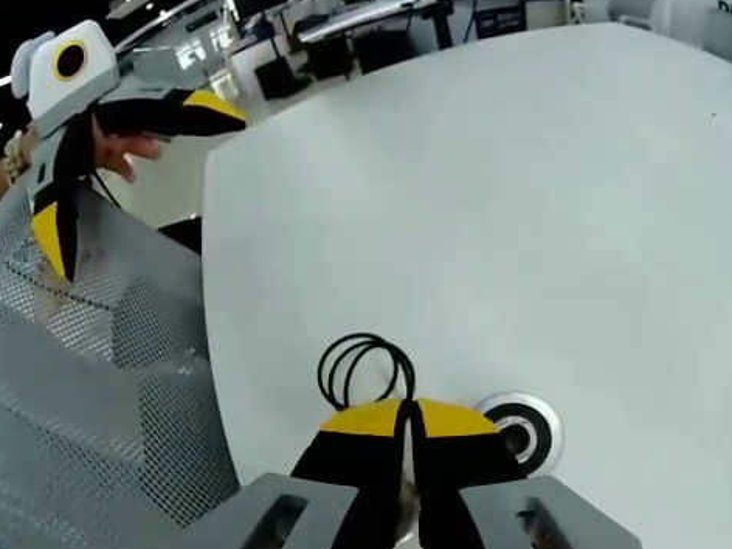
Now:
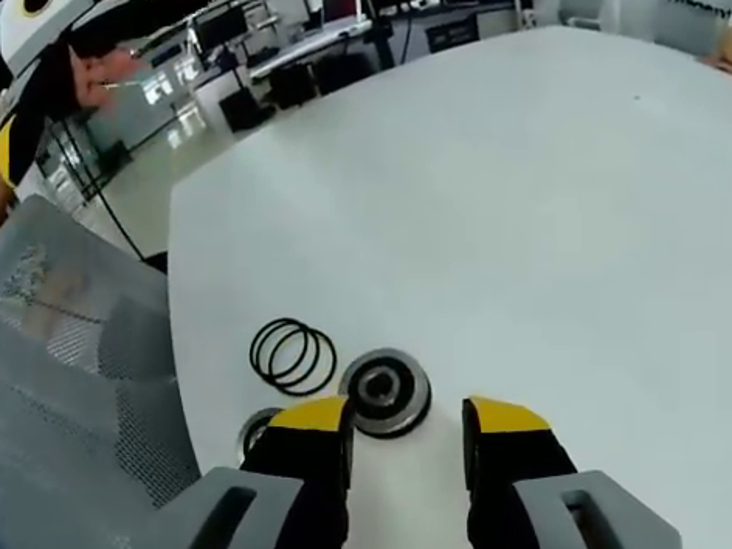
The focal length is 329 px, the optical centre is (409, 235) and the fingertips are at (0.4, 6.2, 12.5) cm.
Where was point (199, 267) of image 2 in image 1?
[233, 245]
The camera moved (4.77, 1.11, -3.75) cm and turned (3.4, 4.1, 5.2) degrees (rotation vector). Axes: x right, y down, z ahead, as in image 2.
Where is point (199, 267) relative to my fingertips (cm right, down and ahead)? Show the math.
Same point in image 1: (233, 245)
Lens distortion: too large to triangulate
Depth ≈ 26.7 cm
Right of the camera ≈ -20.1 cm
Down from the camera ≈ 3.1 cm
Offset = (right, down, depth) − fingertips = (-20.1, 3.1, 26.7) − (0.4, 6.2, 12.5) = (-20.5, -3.1, 14.2) cm
Would closing now pinch that exact spot? no
